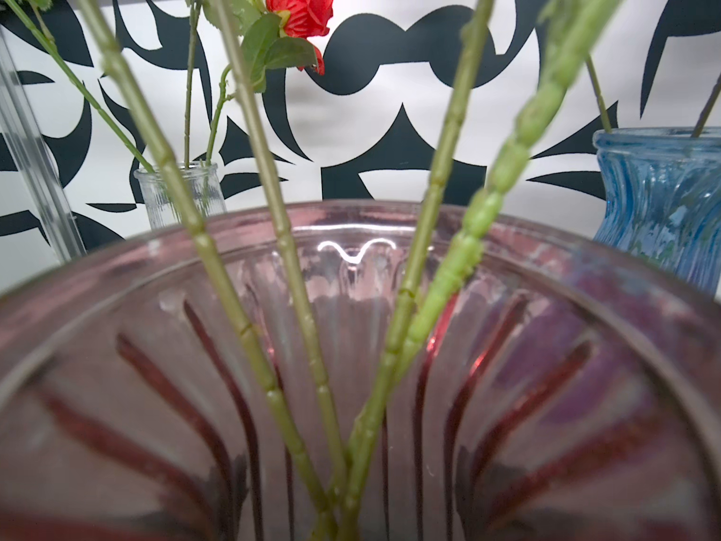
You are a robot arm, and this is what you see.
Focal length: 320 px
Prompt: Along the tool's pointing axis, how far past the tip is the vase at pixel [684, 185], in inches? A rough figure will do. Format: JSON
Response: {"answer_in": 4}

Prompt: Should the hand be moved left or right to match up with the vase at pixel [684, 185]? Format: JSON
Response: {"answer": "right"}

